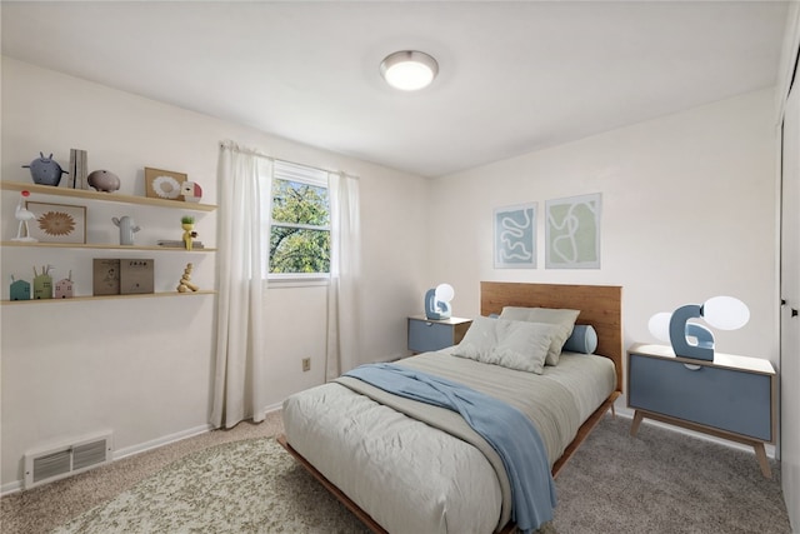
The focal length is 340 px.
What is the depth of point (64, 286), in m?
2.049
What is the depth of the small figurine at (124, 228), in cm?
223.6
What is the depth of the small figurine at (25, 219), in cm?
191.6
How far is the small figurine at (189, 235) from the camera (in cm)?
245.5
